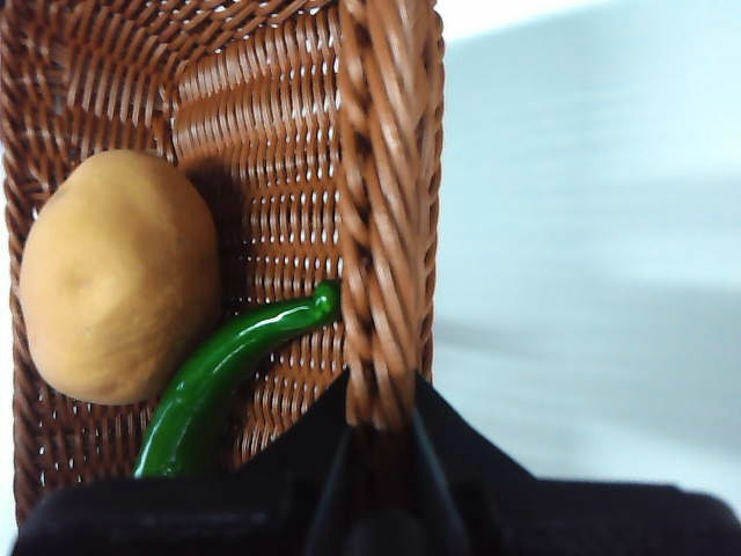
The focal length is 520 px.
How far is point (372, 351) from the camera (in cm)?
10.2
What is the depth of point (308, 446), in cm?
8.9
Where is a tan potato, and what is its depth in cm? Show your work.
Position in the image: (117, 278)
Endpoints: (108, 152), (128, 404)
Span in the image = √((128 - 108)² + (404 - 152)²) = 253 px
Real span ≈ 8.3 cm
Depth = focal length · real span / span in the image = 520 · 8.3 / 253 = 17.1 cm
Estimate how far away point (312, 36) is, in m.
0.176
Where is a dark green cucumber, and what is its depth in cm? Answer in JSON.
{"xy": [221, 370], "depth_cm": 17.1}
